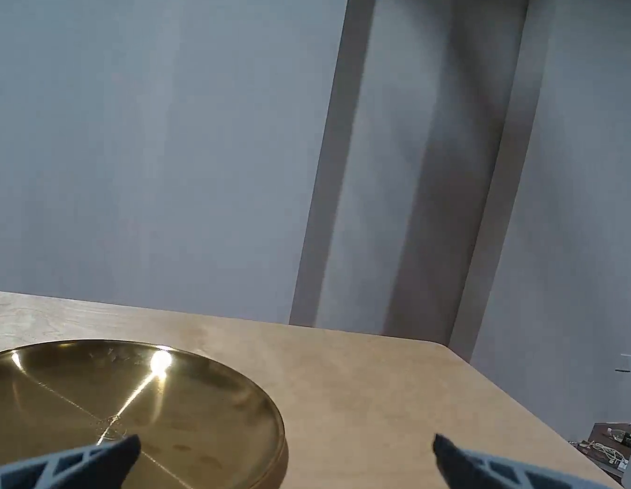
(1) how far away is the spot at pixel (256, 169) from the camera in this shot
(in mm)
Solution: About 1520mm
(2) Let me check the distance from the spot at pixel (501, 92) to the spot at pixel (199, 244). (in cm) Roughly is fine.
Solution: About 138cm
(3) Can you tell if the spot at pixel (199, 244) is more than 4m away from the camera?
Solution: No
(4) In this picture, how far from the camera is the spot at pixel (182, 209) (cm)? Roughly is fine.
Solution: About 147cm
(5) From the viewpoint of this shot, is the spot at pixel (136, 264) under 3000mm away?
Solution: Yes
